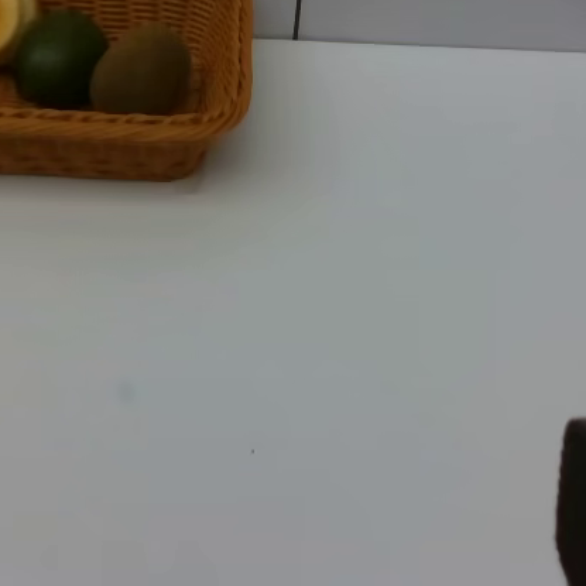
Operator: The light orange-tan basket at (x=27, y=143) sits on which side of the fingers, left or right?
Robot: Pretty sure it's left.
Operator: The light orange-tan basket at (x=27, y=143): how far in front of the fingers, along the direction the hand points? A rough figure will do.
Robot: Close to 40 cm.
